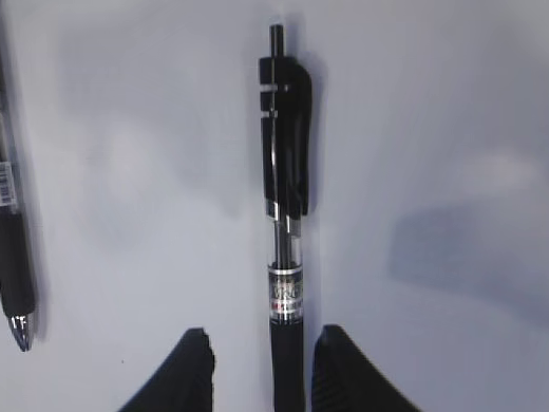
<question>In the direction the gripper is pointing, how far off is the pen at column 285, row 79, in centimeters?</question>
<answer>Approximately 5.9 cm.</answer>
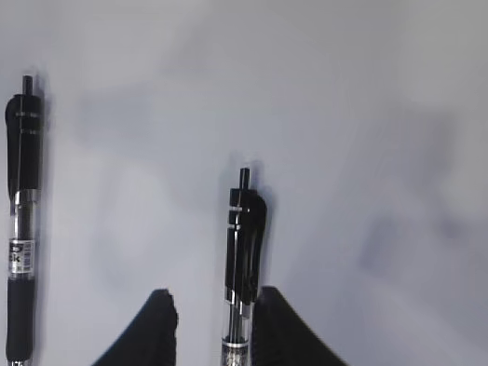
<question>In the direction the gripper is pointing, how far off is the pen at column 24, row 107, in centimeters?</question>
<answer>Approximately 10.9 cm.</answer>
